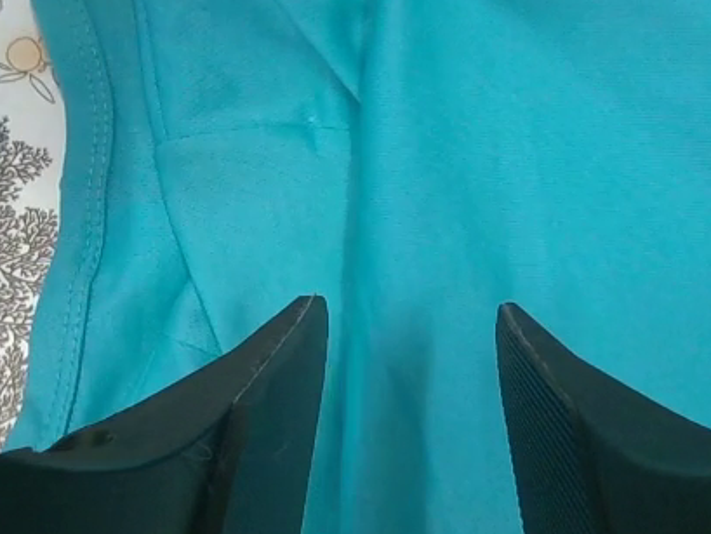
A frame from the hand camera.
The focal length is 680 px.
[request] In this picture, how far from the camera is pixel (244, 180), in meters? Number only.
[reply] 0.206
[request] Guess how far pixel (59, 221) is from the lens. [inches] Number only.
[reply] 8.2
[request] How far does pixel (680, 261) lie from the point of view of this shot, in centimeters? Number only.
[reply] 19.0
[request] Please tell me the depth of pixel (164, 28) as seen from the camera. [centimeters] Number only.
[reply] 20.4
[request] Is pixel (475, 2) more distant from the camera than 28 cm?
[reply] nope
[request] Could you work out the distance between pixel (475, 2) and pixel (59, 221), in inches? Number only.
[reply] 5.5
